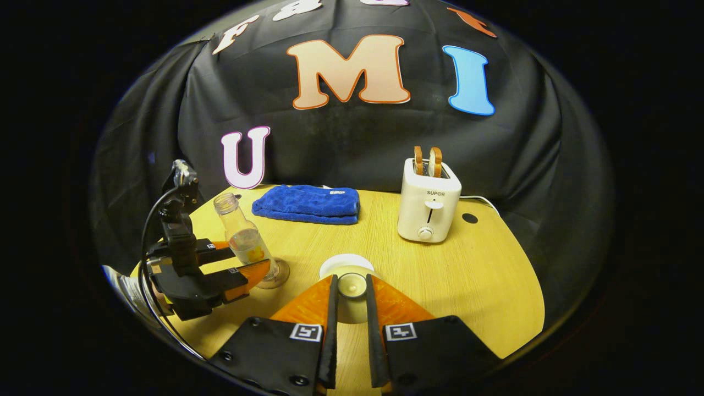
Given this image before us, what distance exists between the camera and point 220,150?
24.46 inches

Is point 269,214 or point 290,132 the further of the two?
point 290,132

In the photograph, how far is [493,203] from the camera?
502 millimetres

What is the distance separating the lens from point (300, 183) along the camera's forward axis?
727mm

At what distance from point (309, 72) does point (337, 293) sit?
0.650 metres

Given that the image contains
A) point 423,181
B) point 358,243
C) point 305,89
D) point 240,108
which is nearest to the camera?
point 423,181

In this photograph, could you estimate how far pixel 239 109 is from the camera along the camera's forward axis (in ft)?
1.691

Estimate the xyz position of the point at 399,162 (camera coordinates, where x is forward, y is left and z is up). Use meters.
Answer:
(0.572, -0.154, 0.156)

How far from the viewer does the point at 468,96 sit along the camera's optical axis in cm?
36.1

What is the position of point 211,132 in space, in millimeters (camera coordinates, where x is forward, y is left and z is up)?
(573, 682, 385)

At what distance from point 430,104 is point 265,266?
24.75 inches

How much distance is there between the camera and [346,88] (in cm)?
45.0

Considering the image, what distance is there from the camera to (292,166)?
0.680 m

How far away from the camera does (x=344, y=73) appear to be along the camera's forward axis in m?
0.413

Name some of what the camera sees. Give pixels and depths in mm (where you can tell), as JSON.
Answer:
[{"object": "folded blue towel", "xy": [306, 203], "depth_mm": 533}, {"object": "round wooden table", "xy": [467, 275], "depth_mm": 282}, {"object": "sleeve", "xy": [124, 280]}, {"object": "white toaster", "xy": [429, 201], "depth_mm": 331}, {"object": "white lid", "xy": [352, 300], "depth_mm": 120}]

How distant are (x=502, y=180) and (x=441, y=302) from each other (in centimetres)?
50.5

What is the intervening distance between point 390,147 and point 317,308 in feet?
1.848

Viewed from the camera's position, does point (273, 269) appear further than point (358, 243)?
No
